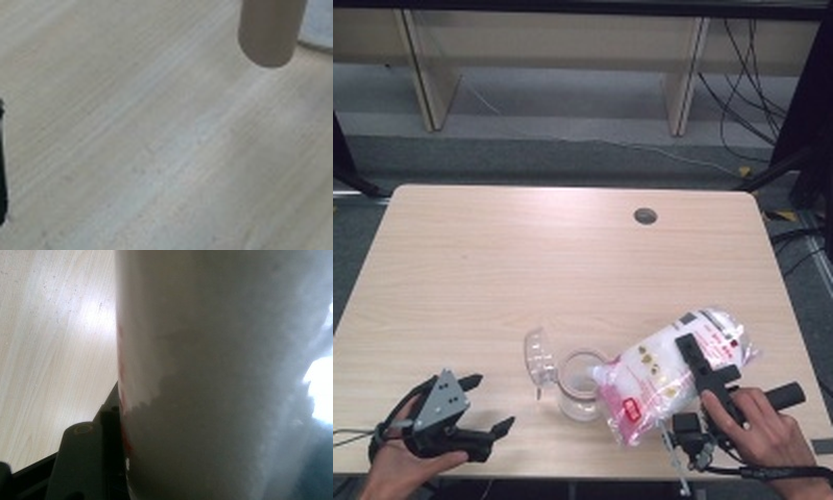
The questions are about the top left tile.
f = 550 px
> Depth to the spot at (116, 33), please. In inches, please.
Estimated at 8.0 inches.
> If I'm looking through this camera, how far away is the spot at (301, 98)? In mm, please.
Roughly 183 millimeters from the viewpoint.
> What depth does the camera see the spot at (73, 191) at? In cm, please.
That's 16.5 centimeters.
